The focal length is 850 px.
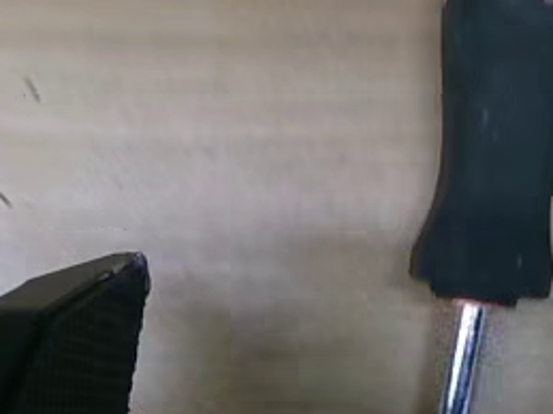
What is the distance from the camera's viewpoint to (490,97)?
0.376ft

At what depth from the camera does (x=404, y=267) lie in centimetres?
13.0

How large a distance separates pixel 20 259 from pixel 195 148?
1.25 inches

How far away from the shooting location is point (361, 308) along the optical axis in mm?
127

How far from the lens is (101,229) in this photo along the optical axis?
13.4 cm

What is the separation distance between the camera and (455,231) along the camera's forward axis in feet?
0.38

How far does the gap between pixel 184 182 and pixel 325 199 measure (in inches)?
0.87

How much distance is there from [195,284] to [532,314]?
52 millimetres

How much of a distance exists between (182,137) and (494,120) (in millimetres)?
49

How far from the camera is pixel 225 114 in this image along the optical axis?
13.5 centimetres

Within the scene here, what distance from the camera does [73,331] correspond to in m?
0.08

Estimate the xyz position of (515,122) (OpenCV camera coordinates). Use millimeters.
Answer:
(33, -12, 114)

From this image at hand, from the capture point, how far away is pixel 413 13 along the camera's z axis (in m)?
0.13

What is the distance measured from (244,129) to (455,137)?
3.4cm

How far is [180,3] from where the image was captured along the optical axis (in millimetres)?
139

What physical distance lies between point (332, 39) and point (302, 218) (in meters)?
0.03

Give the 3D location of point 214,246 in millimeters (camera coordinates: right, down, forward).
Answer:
(-9, 6, 131)

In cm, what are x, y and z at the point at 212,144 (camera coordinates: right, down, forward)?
(-1.0, -1.0, 13.4)
